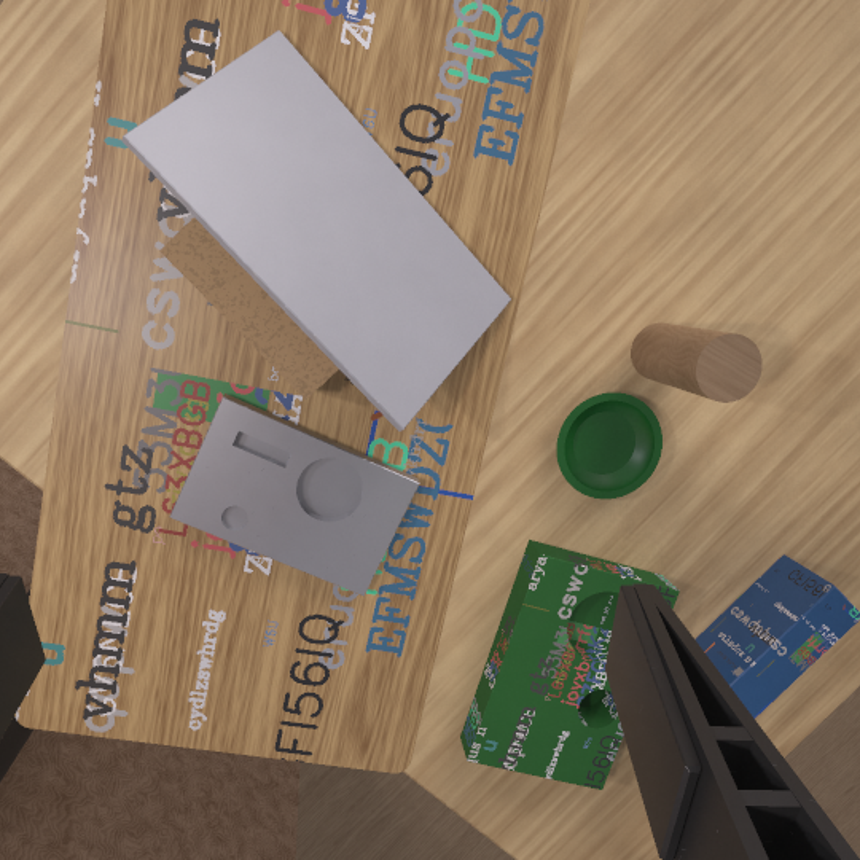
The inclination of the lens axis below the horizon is 76 degrees.
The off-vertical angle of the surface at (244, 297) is 90 degrees.
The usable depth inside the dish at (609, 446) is 8 millimetres.
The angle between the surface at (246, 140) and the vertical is 58 degrees.
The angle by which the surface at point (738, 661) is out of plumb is 0 degrees.
